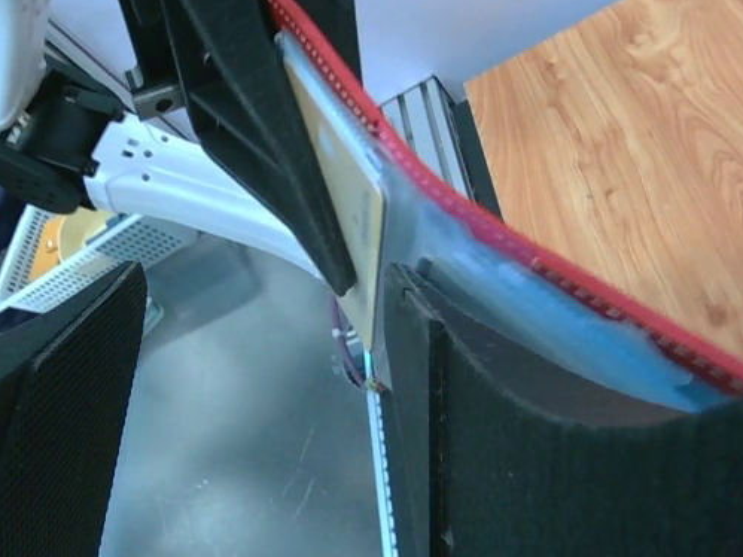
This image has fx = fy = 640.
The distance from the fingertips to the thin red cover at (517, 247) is 5.8 cm.
